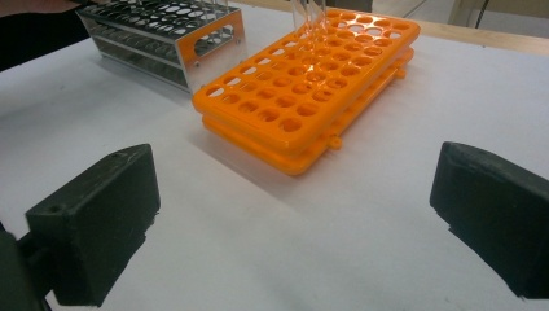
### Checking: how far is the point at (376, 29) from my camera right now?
The point at (376, 29) is at a depth of 32.0cm.

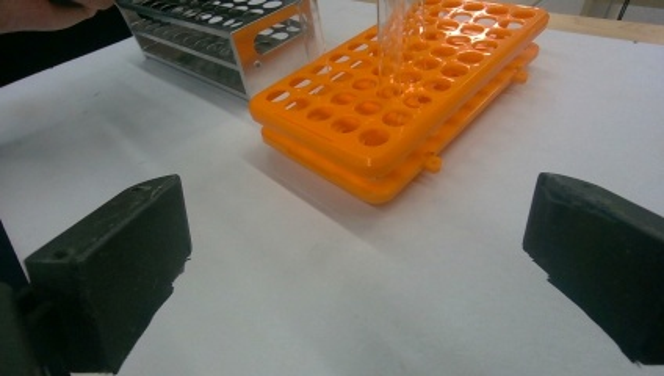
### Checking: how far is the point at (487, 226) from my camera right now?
The point at (487, 226) is at a depth of 20.4cm.

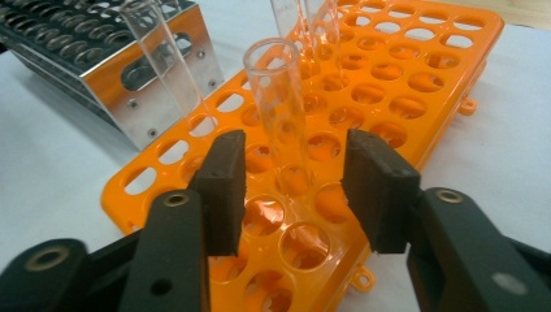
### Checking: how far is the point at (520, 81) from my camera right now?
The point at (520, 81) is at a depth of 20.8cm.

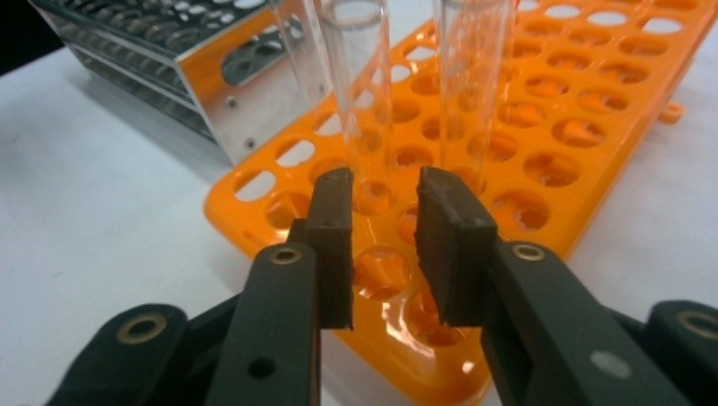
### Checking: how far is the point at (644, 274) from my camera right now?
The point at (644, 274) is at a depth of 14.8cm.

